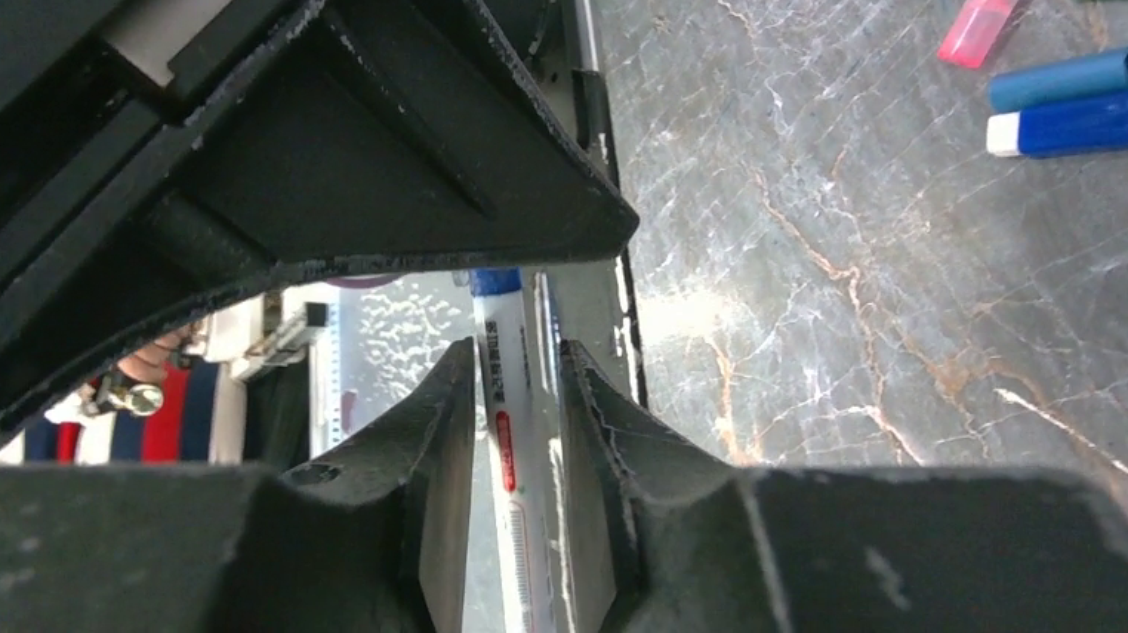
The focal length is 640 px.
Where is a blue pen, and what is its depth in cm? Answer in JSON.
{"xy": [1102, 123], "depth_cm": 16.2}
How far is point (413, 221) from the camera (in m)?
0.12
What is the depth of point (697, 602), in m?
0.04
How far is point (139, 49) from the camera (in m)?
0.08
